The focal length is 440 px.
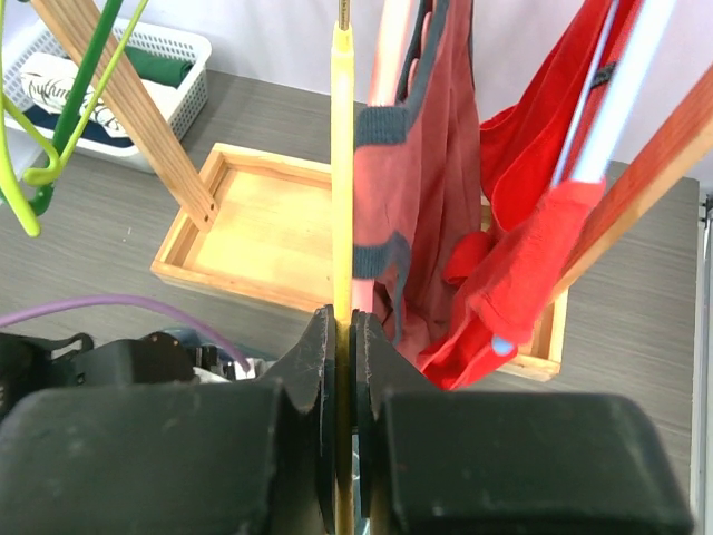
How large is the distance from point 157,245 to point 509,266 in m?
0.63

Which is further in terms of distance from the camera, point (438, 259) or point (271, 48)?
point (271, 48)

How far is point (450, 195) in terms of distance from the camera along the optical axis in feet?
1.54

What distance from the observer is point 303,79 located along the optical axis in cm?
80.2

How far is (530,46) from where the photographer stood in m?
0.60

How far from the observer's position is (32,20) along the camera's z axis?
77.9 cm

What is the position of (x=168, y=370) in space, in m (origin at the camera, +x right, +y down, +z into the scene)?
(-0.144, 0.079, 0.330)

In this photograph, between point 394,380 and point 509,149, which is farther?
point 509,149

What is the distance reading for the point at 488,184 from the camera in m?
0.53

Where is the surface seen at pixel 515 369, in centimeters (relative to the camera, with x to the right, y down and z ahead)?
(20.4, 13.3, 56.4)

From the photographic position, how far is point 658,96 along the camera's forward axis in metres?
0.60

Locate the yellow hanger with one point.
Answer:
(343, 166)

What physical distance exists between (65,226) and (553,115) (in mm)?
740

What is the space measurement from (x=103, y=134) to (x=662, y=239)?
0.90 metres

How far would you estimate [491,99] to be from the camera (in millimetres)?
703

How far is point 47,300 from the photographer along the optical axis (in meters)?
0.66

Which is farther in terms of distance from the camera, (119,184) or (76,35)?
(119,184)
